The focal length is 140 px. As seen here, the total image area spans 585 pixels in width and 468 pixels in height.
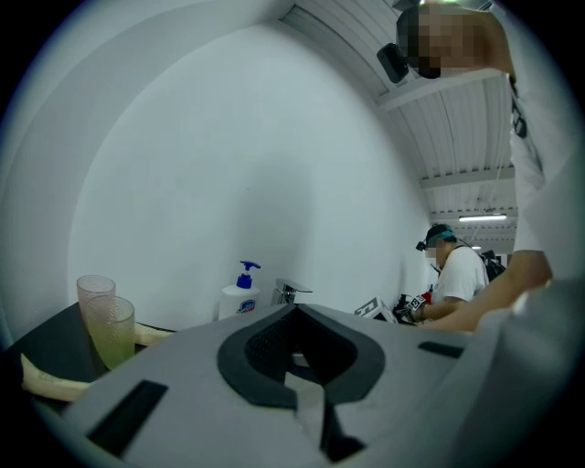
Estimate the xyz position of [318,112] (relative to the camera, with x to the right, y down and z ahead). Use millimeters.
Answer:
(113, -542, 494)

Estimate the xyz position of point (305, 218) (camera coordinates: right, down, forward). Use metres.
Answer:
(0.040, -0.051, 0.437)

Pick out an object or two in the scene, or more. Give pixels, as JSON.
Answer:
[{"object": "faucet", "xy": [291, 293]}]

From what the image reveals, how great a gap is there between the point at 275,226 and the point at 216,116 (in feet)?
1.166

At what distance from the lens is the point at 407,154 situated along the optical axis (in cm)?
141.6

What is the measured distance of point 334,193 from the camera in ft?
1.692

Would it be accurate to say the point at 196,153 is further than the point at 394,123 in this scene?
No

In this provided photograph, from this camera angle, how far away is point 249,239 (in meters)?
0.340

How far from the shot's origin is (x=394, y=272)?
885mm

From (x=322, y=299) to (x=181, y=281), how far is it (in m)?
0.441

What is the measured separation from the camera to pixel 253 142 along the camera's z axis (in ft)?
1.128

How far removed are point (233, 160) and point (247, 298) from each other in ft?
1.089

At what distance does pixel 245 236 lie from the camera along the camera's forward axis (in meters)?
0.335

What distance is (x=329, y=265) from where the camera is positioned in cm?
49.3

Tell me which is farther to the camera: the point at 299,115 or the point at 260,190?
the point at 299,115

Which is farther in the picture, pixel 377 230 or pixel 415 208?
pixel 415 208

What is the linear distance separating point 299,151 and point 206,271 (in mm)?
457

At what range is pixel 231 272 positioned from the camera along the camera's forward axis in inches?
12.36
